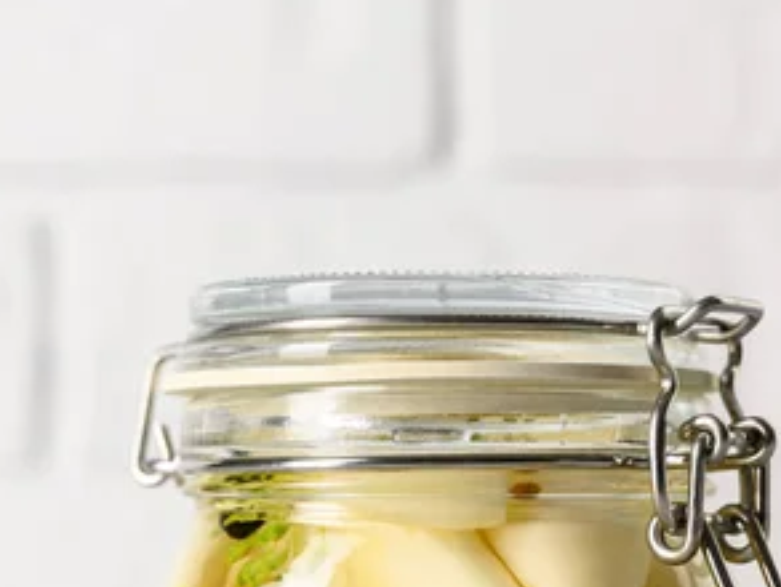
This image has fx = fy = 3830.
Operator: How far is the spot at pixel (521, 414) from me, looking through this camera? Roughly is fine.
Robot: 60 centimetres
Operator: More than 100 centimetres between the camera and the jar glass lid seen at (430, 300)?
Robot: no
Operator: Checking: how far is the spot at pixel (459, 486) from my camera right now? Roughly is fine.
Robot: 59 centimetres
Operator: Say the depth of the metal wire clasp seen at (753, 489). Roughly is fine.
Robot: 62 centimetres
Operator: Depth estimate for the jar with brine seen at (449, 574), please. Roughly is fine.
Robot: 58 centimetres
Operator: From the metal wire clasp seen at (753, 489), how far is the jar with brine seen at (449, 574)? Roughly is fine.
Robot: 7 centimetres
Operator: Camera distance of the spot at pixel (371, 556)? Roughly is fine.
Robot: 59 centimetres
